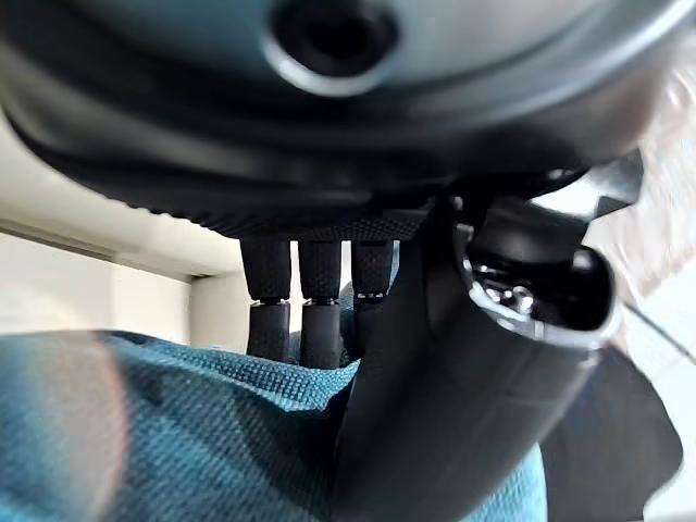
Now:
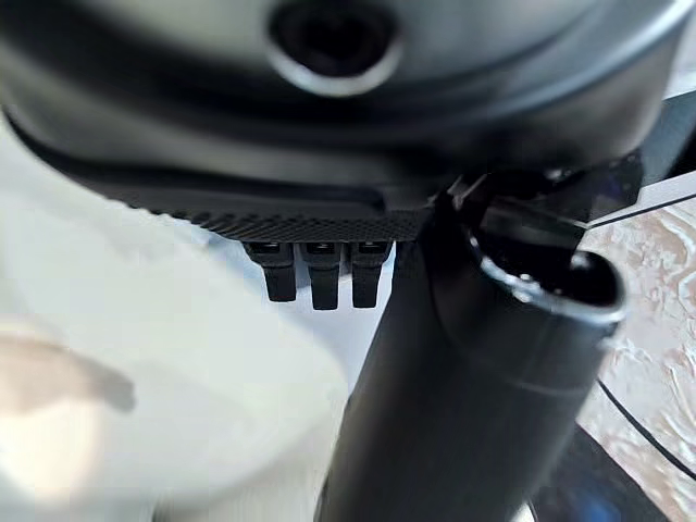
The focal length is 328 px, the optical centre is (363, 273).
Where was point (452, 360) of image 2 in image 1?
on the gripper
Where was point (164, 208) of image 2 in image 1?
on the gripper
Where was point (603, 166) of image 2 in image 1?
on the gripper
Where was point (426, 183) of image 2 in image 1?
on the gripper
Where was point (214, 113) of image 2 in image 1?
on the gripper
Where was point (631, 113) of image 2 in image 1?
on the gripper
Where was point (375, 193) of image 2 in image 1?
on the gripper
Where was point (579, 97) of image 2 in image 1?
on the gripper
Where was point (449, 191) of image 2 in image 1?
on the gripper
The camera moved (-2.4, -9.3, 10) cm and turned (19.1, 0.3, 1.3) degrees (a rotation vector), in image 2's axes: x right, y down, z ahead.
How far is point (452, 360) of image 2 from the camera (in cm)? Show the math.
In image 1: it moves with the camera, so can't triangulate
Estimated depth ~ 6.7 cm
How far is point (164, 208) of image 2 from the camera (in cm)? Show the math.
In image 1: it moves with the camera, so can't triangulate
Estimated depth ~ 6.7 cm
